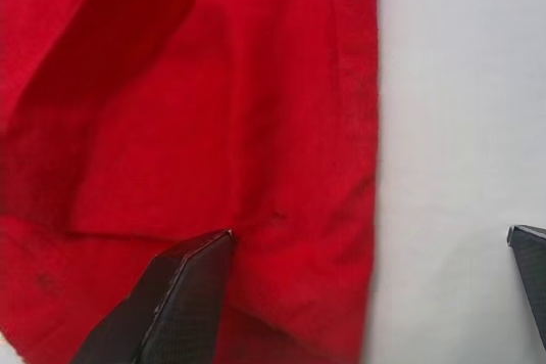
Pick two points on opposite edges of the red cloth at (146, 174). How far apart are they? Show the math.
True size ≈ 9.5 cm
Edge pixels: (6, 174), (374, 174)
Apparent size = 374 − 6 = 368 px
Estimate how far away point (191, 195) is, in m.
0.105
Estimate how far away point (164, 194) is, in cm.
10.6
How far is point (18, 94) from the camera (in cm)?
10.8
